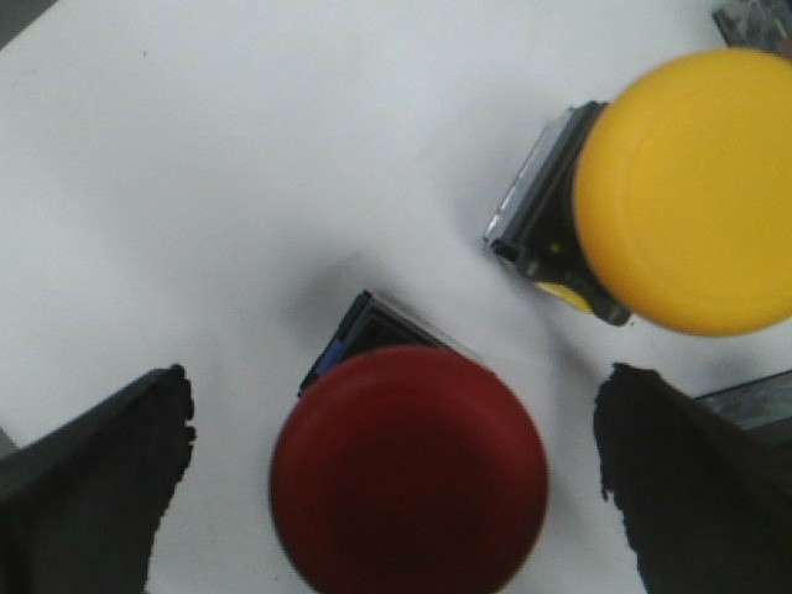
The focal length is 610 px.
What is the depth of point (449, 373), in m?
0.081
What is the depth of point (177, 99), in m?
0.151
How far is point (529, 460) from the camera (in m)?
0.081
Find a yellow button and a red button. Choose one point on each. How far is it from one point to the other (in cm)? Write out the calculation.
Yellow button: pixel (683, 178), depth ≈ 7.9 cm
Red button: pixel (408, 479), depth ≈ 8.0 cm
Gap across the image ≈ 5.3 cm
Depth gap = 8.0 - 7.9 = 0.1 cm
Total distance = √(gap across the image² + depth gap²) = √(5.3² + 0.1²) = 5.3 cm
